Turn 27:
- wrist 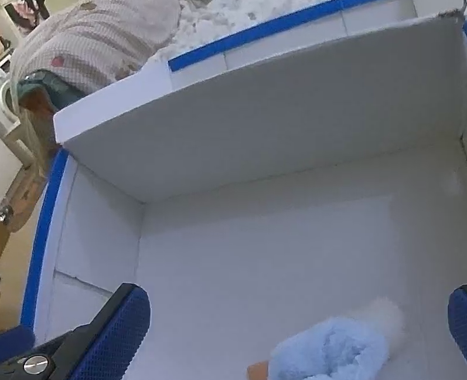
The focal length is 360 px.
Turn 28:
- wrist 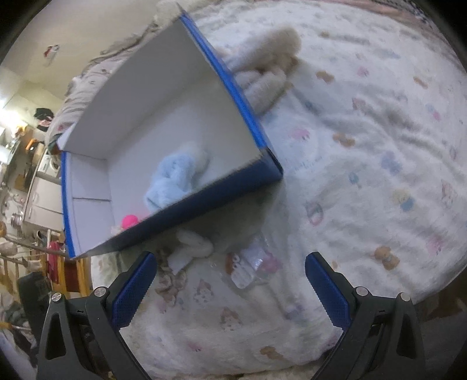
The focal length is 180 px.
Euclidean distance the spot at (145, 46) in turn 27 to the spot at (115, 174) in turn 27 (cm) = 51.0
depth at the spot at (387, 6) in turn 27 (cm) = 36.0
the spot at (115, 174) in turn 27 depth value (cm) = 34.2
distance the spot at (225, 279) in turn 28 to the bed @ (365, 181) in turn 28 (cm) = 19.0
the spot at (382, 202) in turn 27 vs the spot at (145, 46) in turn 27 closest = spot at (382, 202) in turn 27
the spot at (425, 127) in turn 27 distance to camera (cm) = 24.1
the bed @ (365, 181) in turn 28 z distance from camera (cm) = 15.0
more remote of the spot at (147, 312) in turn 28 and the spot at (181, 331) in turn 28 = spot at (147, 312) in turn 28
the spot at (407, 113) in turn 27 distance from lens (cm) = 23.2
